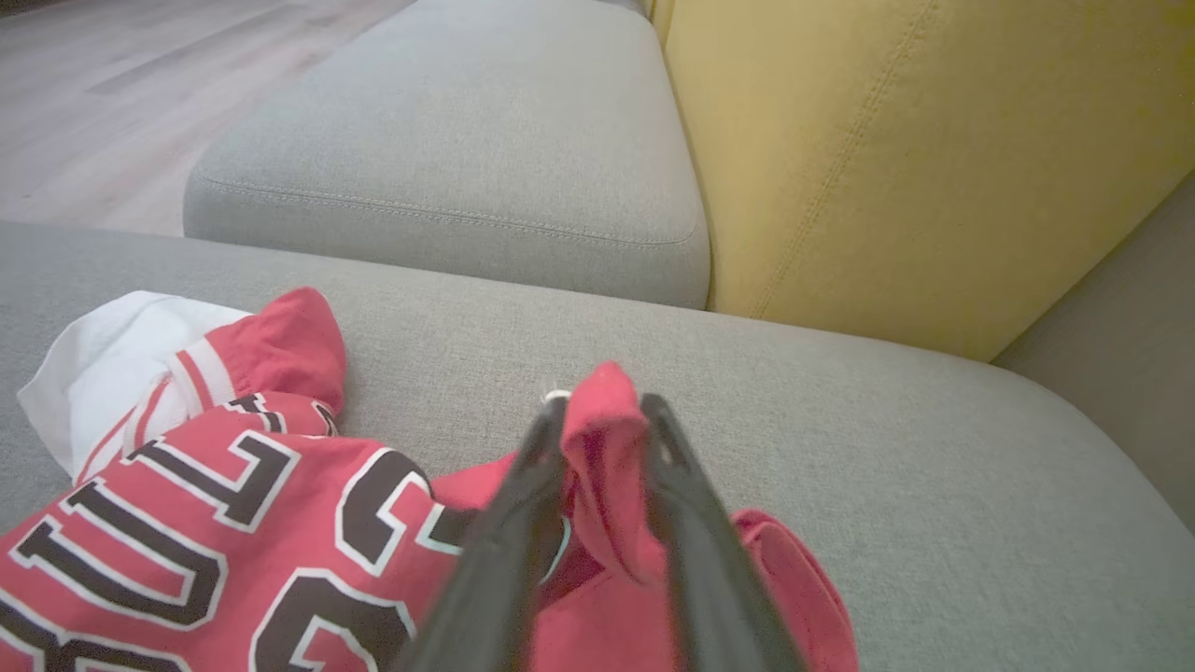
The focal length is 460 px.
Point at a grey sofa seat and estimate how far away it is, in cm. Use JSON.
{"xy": [470, 150], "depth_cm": 47.8}
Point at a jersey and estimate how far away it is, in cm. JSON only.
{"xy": [250, 544], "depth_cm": 13.3}
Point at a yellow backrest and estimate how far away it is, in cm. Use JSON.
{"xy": [944, 143], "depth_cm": 32.3}
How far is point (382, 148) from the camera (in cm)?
46.0
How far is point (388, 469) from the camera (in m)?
0.14
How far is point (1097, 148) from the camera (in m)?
0.32
